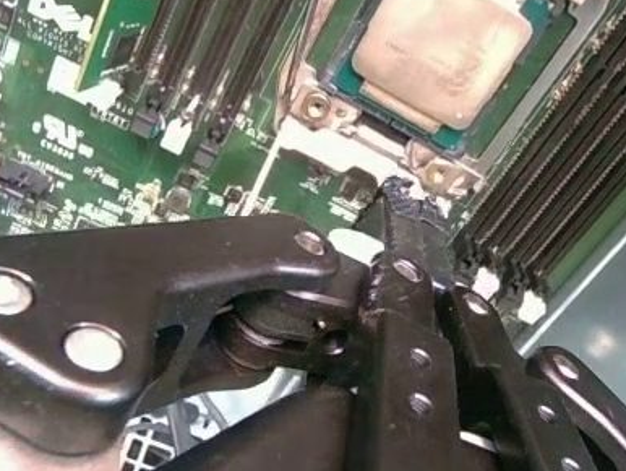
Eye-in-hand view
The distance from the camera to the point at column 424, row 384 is 8.5 centimeters.
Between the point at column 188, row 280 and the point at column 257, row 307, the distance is 2.1 centimeters.
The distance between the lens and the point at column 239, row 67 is 20.3 centimeters.
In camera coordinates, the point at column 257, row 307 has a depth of 10.8 centimeters.
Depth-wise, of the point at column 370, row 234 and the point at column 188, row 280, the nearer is the point at column 188, row 280.
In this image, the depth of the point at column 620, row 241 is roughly 22.0 centimeters.
